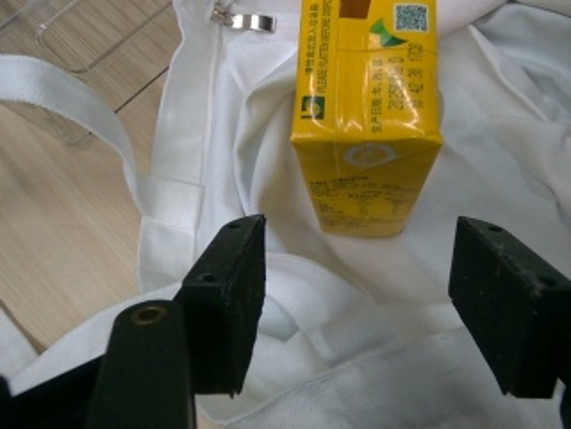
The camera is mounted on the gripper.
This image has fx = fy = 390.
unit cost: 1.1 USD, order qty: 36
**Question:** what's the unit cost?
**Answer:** The unit cost is 1.1 USD.

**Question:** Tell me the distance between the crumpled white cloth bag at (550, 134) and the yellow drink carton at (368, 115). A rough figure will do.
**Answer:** ~13 cm

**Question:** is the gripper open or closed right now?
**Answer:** The gripper is open, with a wide gap between its jaws.

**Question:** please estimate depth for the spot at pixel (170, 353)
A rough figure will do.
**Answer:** ~6 cm

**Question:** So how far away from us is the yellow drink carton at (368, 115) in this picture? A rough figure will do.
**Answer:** ~10 cm

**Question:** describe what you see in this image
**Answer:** Two black gripper jaws are in front of a yellow carton standing on crumpled white fabric with a zipper, with a light wood-look surface at the left.

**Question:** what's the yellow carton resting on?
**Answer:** It's resting on the white fabric.

